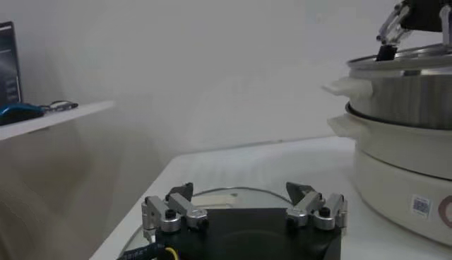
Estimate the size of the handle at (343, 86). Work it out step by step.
True span ≈ 6.4 cm
Edges: (327, 84), (372, 91)
Span in the image = √((372 − 327)² + (91 − 84)²) = 46 px
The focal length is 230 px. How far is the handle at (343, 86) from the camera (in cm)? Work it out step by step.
Depth = focal length × true span ÷ span in the image = 230 × 6.4 ÷ 46 = 32.0 cm
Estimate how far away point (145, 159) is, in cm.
76.4
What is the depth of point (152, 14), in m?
0.64
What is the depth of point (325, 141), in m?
0.65
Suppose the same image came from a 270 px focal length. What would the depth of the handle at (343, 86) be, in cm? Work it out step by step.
Depth = focal length × true span ÷ span in the image = 270 × 6.4 ÷ 46 = 37.6 cm
